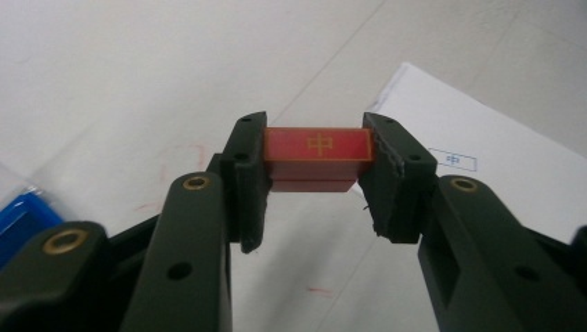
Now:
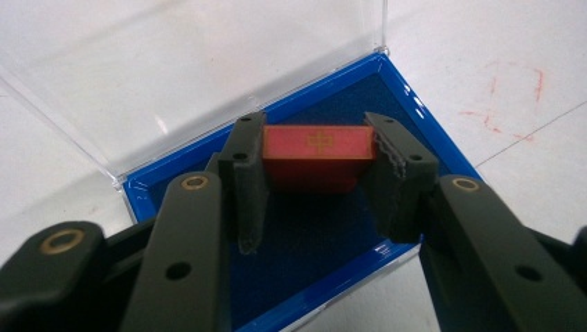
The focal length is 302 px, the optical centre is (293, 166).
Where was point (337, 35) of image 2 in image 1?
[17, 174]
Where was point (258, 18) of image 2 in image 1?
out of view
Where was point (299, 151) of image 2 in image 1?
moved
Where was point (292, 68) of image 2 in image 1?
out of view
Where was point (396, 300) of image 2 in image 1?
out of view
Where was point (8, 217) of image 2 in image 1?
out of view
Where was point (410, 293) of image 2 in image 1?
out of view
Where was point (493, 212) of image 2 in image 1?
on the gripper
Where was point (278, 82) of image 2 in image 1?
out of view
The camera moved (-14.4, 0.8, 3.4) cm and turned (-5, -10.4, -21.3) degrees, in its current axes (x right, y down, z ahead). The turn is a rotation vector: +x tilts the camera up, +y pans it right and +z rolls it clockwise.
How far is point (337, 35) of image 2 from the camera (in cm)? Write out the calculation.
Same point in image 1: (17, 174)
Lens distortion: small
With the camera's turn undone = (17, 174) rotated by (5, 10.4, 21.3) degrees = (118, 69)
Disparity in x = 118 - 337 = -219 px
Pixels from centre = 118 - 293 = -175 px
Depth = (focal length * move right - pixels from centre * move ahead) / disparity = (302 * (-14.4) - (-175) * 3.4) / (-219) = (-4348.8 - (-595)) / (-219) = -3753.8 / (-219) = 17.1 cm
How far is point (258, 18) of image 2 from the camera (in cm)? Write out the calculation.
Same point in image 1: out of view, so can't triangulate
Depth: about 17.2 cm
